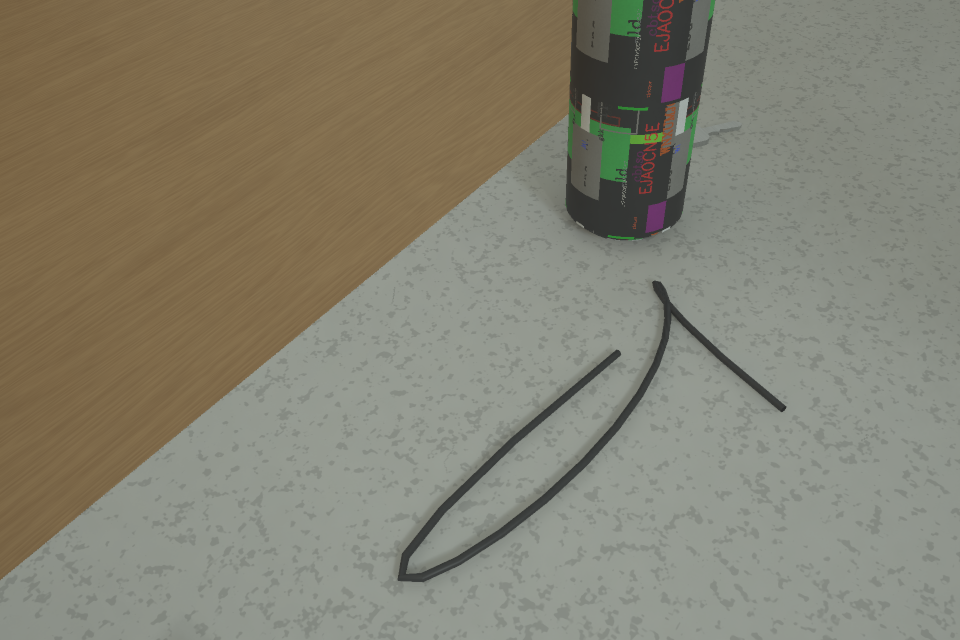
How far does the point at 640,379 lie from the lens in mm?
356

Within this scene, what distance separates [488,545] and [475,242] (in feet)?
0.594

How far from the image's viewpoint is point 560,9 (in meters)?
2.749

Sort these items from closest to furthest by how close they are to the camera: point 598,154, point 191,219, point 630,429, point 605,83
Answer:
point 630,429 → point 605,83 → point 598,154 → point 191,219

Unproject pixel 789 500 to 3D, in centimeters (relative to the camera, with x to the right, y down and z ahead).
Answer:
(11.6, 6.8, 30.9)

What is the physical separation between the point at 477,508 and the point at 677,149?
19.5 cm

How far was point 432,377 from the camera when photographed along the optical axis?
362mm

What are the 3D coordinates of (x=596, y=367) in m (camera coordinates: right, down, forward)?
(0.051, 0.021, 0.358)

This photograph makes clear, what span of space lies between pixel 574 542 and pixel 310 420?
4.81 inches

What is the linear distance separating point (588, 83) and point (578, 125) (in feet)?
0.081

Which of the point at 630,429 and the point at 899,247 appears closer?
the point at 630,429

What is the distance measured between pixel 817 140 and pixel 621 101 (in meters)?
0.183

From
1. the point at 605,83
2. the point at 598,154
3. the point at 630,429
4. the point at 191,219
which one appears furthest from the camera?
the point at 191,219

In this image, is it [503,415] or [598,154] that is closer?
[503,415]

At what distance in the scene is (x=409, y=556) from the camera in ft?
0.970

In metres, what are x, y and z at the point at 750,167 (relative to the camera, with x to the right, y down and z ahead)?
(0.155, -0.087, 0.471)

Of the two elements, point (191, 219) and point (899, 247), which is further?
point (191, 219)

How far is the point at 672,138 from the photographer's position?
1.256 feet

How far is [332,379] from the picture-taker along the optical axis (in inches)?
14.32

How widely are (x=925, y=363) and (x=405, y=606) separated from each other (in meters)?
0.243

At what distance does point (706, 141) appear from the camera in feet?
1.604

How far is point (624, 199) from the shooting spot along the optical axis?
1.319 ft

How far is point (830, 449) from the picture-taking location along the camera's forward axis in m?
0.325
